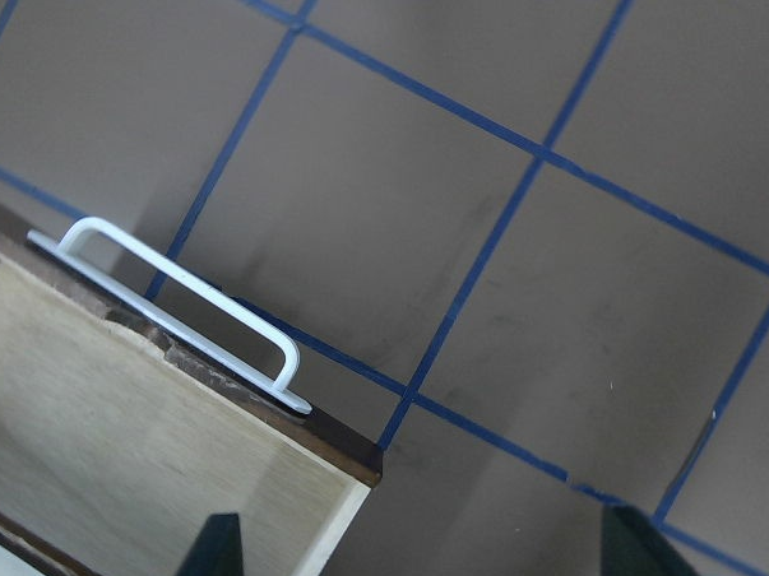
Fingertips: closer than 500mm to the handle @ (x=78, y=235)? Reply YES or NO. YES
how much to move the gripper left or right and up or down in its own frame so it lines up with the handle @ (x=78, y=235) left 198mm; up 82mm
